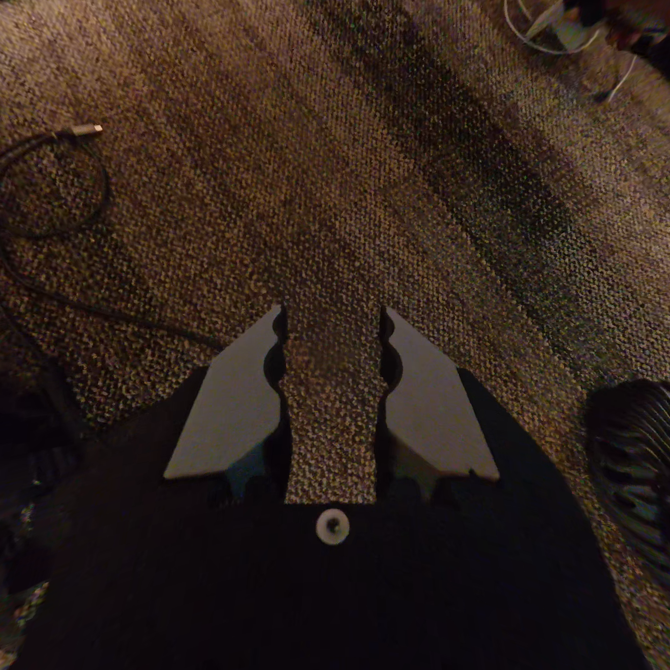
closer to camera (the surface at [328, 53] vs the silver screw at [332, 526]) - The silver screw at [332, 526].
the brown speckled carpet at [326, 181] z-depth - 14.0 inches.
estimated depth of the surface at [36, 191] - 12.6 inches.
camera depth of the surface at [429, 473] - 2.5 inches.
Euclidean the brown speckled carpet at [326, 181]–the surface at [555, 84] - 14.9 inches.
